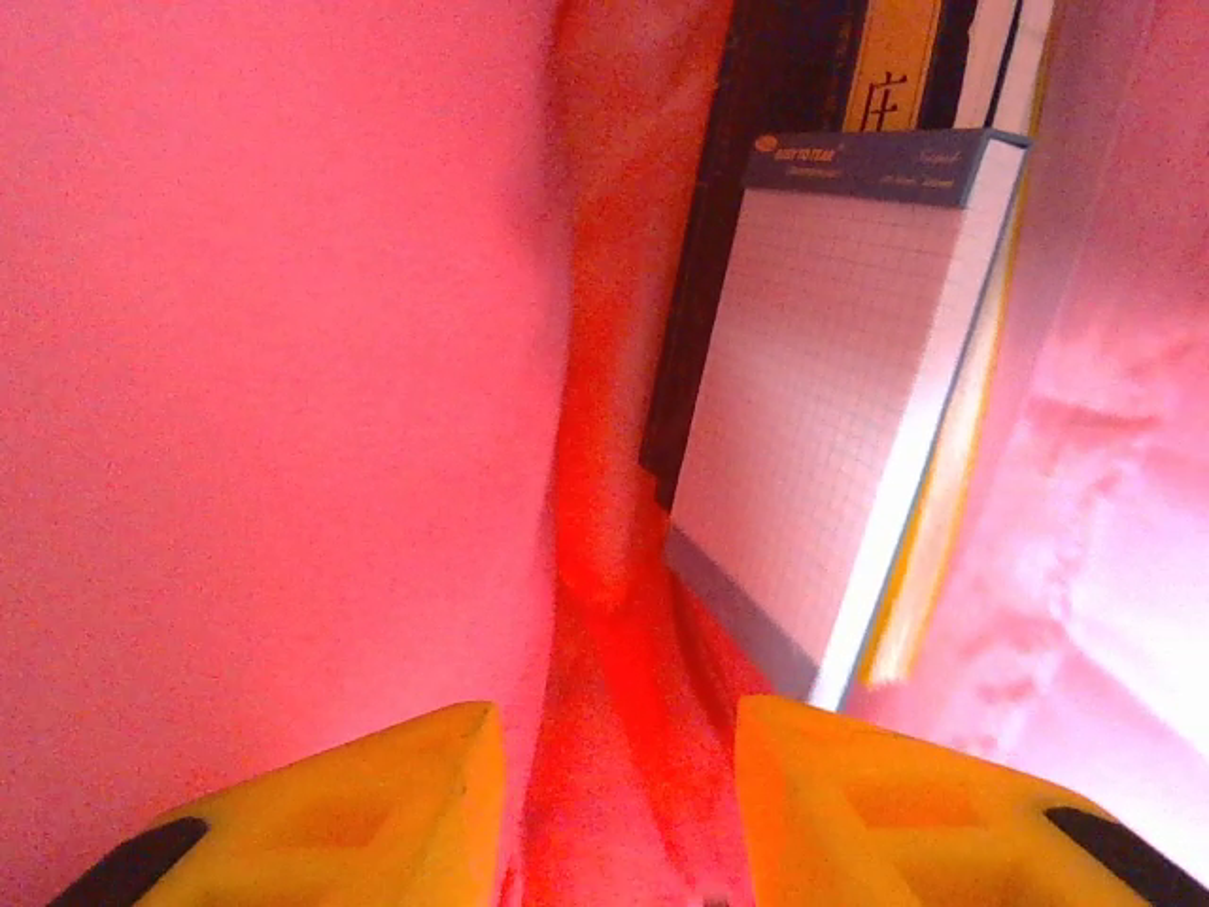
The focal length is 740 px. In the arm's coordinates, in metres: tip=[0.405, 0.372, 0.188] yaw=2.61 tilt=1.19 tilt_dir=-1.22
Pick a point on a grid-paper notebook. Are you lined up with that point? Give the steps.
Grid-paper notebook: at (841, 376)
Spot straight below the gripper: (1183, 666)
Gap right in the image ≈ -0.044 m
Gap up in the image ≈ 0.069 m
Image right, in the arm's axes = (cos(yaw), sin(yaw)) = (cos(2.61), sin(2.61)) = (-0.862, 0.507)
Image up, in the arm's axes = (-sin(yaw), cos(yaw)) = (-0.507, -0.862)
Move = gap right * image right + gap up * image up = -0.044 * (-0.862, 0.507) + 0.069 * (-0.507, -0.862) = (0.003, -0.082) m
Goal = tip + move = (0.405, 0.372) + (0.003, -0.082) = (0.408, 0.290) m
Distance to move = sqrt(0.003^2 + (-0.082)^2) = 0.082 m
Lined up (within 0.02 m)? 0.082 >= 0.02, so no
